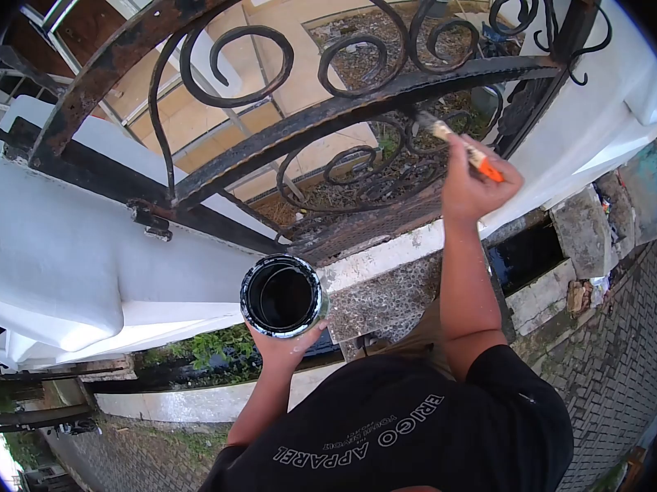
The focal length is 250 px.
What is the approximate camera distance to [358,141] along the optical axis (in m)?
1.21

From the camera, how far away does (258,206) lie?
130.3 centimetres

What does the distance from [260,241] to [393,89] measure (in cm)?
49.4

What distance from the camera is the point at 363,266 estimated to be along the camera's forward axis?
117.4 cm

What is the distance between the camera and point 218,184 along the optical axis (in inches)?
13.16

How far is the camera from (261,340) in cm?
32.5

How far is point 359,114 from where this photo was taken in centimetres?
31.1

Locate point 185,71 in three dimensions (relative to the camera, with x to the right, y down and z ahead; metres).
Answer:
(-0.127, -0.161, 0.161)

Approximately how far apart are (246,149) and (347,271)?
929 millimetres

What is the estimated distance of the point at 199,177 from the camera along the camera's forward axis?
324 mm

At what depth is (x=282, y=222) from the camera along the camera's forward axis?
1201 millimetres

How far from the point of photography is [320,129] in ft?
1.02

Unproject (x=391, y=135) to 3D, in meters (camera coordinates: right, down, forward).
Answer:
(0.337, -0.587, 1.223)

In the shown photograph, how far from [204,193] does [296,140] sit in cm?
15.3

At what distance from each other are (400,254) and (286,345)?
0.93m

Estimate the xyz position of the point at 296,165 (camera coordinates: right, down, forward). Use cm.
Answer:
(-16.2, -41.3, 124.4)
